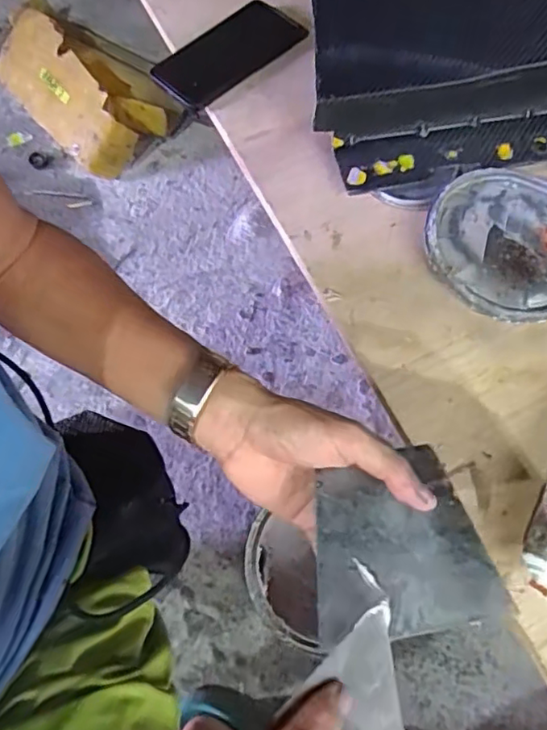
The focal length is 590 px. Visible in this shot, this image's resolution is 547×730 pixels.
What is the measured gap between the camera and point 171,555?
0.529 metres

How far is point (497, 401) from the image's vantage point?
0.475 m

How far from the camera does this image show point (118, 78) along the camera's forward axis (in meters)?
1.118

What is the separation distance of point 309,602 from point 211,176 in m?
0.737

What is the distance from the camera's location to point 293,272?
3.207ft

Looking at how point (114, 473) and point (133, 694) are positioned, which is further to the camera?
point (114, 473)

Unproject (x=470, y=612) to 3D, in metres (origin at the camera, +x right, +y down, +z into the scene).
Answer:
(0.105, 0.129, 0.328)

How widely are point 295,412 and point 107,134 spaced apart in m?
0.841

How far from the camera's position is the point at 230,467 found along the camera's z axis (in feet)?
1.201

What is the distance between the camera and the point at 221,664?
76.0cm

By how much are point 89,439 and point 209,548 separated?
0.296m

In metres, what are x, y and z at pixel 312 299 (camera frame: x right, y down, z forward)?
(0.063, -0.109, 0.951)

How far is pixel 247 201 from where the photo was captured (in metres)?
1.029

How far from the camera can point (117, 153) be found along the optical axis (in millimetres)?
1011

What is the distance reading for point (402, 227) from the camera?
1.751 feet

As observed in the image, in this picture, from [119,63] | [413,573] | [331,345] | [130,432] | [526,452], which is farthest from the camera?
[119,63]

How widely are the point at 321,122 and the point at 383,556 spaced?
37.8 cm

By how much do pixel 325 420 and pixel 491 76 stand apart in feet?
1.202

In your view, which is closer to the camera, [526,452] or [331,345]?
[526,452]

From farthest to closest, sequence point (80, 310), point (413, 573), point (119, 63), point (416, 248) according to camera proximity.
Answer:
point (119, 63), point (416, 248), point (80, 310), point (413, 573)

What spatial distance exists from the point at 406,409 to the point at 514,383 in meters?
0.091

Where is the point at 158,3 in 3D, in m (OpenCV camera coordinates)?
(-0.134, -0.421, 0.648)

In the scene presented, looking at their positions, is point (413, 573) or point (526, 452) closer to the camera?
point (413, 573)
